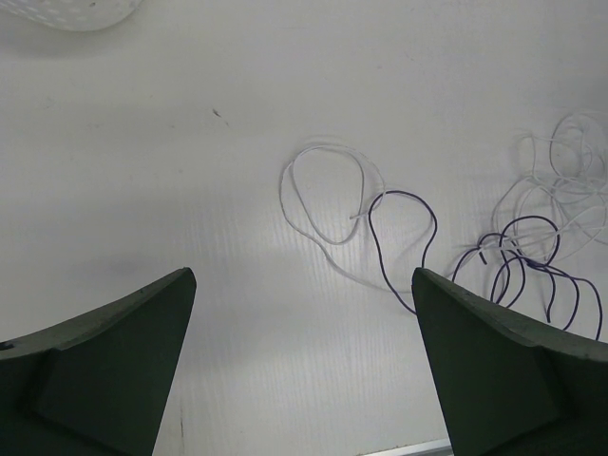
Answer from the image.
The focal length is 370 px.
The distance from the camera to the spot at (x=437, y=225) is 0.302 meters.
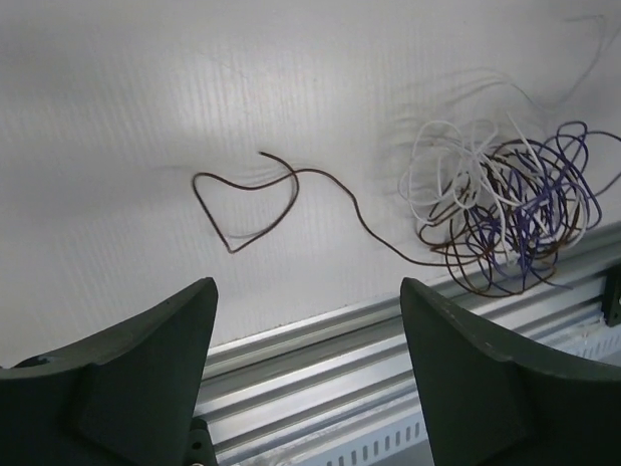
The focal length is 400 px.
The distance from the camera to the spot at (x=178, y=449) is 0.106 meters.
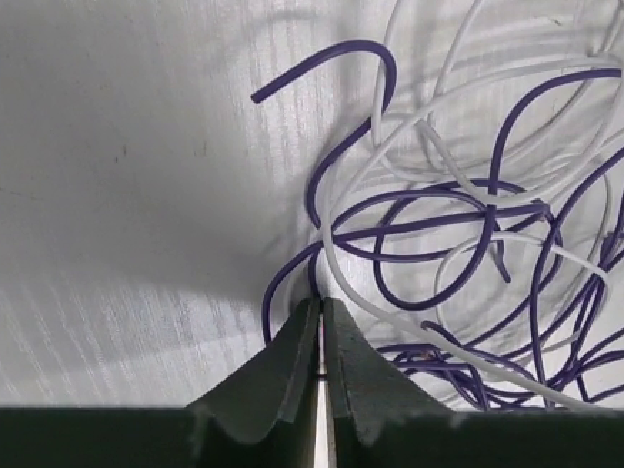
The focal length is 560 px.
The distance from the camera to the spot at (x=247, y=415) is 0.073 meters.
